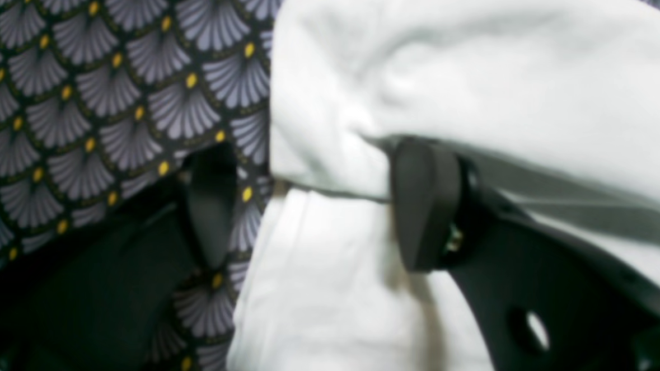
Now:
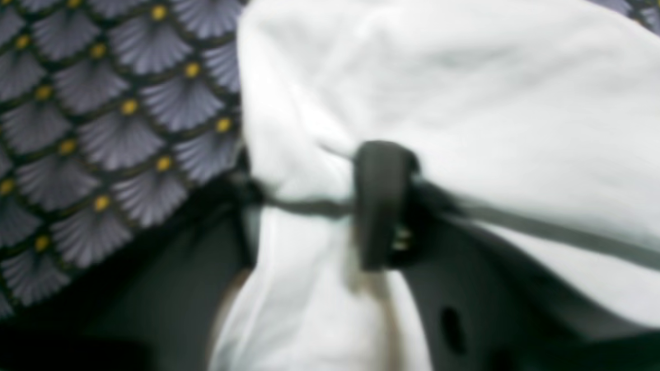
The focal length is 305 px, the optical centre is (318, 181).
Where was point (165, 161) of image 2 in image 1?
[222, 135]
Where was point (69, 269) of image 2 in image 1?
hidden
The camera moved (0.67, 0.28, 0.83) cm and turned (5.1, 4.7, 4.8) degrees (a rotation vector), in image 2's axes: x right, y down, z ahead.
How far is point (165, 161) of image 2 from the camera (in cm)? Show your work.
In image 1: (222, 135)
Lens distortion: small
Corrected for the turn = (222, 135) rotated by (-5.1, -4.7, -4.8) degrees = (192, 171)
Shift in x = 192 - 165 = 27 px
Pixels from centre = 192 - 318 = -126 px
Depth = (focal length * move right - pixels from centre * move ahead) / shift = (305 * 0.67 - (-126) * 0.83) / 27 = (204.35 - (-104.58)) / 27 = 308.93 / 27 = 11.4 cm
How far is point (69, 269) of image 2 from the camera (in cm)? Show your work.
In image 1: hidden, so can't triangulate
Depth ~ 11.5 cm
